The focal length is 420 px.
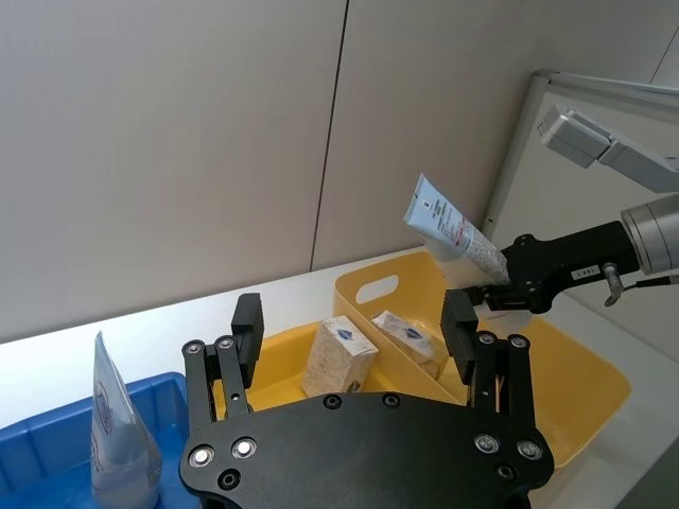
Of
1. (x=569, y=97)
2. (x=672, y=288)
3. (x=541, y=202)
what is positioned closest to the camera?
(x=672, y=288)

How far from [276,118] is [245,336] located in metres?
0.452

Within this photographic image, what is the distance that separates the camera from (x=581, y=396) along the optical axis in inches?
19.28

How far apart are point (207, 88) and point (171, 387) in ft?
1.100

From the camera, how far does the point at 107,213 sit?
496 mm

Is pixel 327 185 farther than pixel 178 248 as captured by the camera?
Yes

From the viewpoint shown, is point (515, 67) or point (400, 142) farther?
point (515, 67)

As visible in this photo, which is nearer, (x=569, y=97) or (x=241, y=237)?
(x=241, y=237)

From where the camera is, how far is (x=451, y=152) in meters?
0.803

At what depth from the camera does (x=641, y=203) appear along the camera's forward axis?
2.246 ft

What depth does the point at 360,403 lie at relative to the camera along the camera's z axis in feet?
0.404

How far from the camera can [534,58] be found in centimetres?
79.4

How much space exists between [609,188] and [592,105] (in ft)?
0.484

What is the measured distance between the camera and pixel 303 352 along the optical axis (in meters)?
0.509

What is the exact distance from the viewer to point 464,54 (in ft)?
2.247

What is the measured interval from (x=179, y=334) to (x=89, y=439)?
18.9cm

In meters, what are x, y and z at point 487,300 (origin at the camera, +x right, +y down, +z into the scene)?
(0.143, 0.043, 0.402)

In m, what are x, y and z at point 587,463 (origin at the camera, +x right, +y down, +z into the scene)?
(0.297, 0.249, 0.494)

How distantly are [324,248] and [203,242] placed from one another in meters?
0.226

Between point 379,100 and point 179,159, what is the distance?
12.24 inches

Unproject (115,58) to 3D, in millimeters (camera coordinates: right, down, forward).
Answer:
(-227, -200, 420)

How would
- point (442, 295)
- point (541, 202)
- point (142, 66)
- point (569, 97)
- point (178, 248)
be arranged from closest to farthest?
point (142, 66) < point (178, 248) < point (442, 295) < point (569, 97) < point (541, 202)

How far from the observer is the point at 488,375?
14.4 cm
